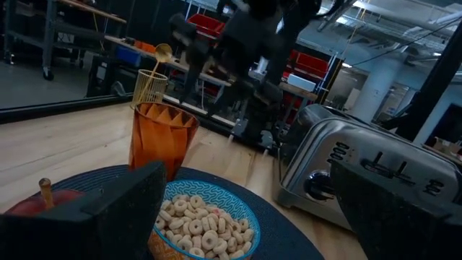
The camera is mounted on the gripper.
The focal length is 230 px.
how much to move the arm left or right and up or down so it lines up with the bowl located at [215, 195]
Left 1.3 in; down 4.8 in

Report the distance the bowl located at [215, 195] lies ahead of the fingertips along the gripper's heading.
6.1 in

